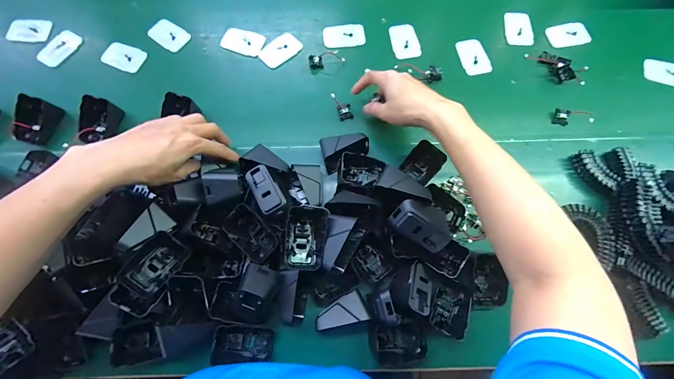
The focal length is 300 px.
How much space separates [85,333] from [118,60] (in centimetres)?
41.7

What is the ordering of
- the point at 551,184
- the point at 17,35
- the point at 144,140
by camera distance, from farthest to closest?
1. the point at 17,35
2. the point at 551,184
3. the point at 144,140

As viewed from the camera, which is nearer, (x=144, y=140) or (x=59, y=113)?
(x=144, y=140)

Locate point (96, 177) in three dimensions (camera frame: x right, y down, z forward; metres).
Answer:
(-0.222, -0.011, 0.276)

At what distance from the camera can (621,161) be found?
0.420 meters

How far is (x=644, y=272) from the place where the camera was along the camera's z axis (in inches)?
14.54

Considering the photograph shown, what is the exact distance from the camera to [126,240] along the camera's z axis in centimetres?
32.5

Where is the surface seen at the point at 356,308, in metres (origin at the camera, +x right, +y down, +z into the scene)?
(0.023, 0.140, 0.351)

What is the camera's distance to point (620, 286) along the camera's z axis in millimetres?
372

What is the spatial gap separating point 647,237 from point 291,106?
20.69 inches

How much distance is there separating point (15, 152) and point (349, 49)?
53.3cm

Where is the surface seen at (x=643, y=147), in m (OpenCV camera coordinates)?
(0.454, -0.062, 0.442)

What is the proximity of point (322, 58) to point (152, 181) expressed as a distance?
324 millimetres

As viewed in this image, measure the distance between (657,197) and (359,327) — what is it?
0.438 meters

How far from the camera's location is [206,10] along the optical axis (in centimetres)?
66.4

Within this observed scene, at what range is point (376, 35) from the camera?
20.70 inches

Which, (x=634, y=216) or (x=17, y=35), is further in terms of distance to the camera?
(x=17, y=35)

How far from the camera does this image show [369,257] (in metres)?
0.400

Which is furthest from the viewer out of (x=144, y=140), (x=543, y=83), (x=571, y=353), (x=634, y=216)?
(x=543, y=83)

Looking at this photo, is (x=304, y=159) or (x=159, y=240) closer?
(x=159, y=240)

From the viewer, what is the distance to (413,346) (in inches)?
14.60

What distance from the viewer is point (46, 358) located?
13.75 inches

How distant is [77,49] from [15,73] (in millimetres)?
104
